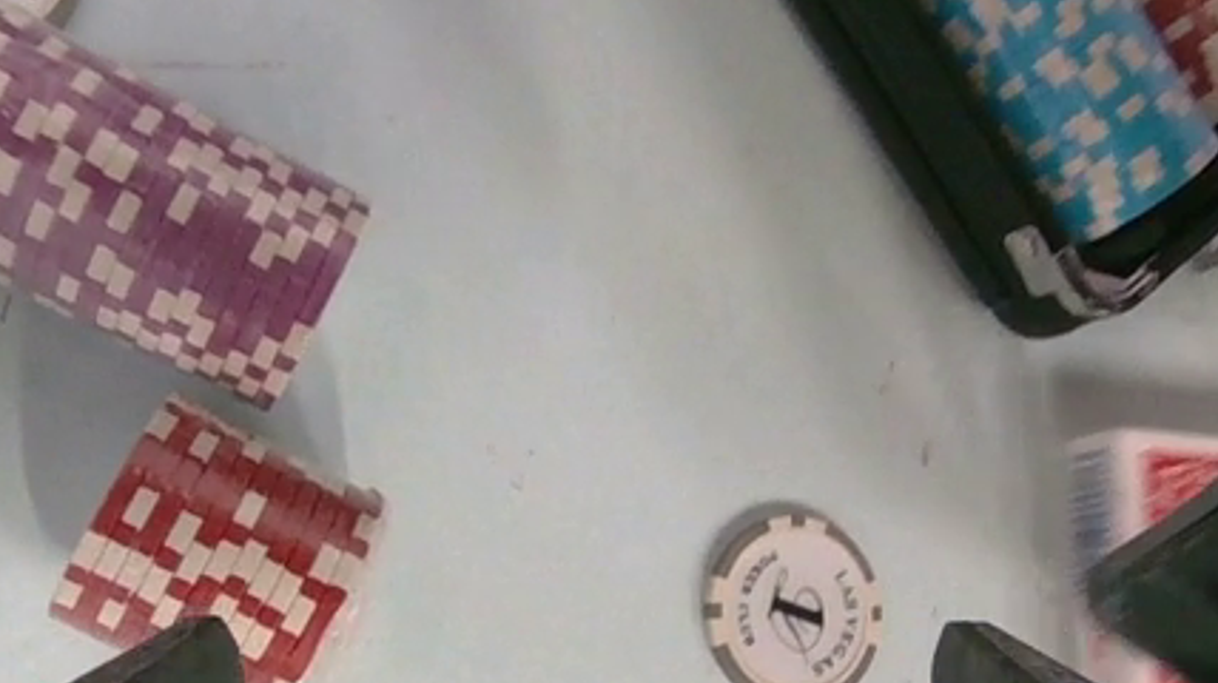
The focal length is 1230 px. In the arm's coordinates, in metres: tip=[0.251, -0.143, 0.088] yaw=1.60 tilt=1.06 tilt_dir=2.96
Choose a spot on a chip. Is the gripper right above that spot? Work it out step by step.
Chip: at (792, 590)
Going straight down, the gripper lands at: (426, 656)
Offset right in the picture ≈ 0.075 m
Offset up in the picture ≈ 0.014 m
Picture right, in the arm's axes = (cos(yaw), sin(yaw)) = (cos(1.60), sin(1.60)) = (-0.029, 1.000)
Picture up, in the arm's axes = (-sin(yaw), cos(yaw)) = (-1.000, -0.029)
Move = offset right × picture right + offset up × picture up = 0.075 × (-0.029, 1.000) + 0.014 × (-1.000, -0.029) = (-0.016, 0.075) m
Target = tip + move = (0.251, -0.143) + (-0.016, 0.075) = (0.235, -0.068) m
Distance to move = √((-0.016)² + 0.075²) = 0.077 m
Lined up (within 0.02 m)? 0.077 ≥ 0.02, so no
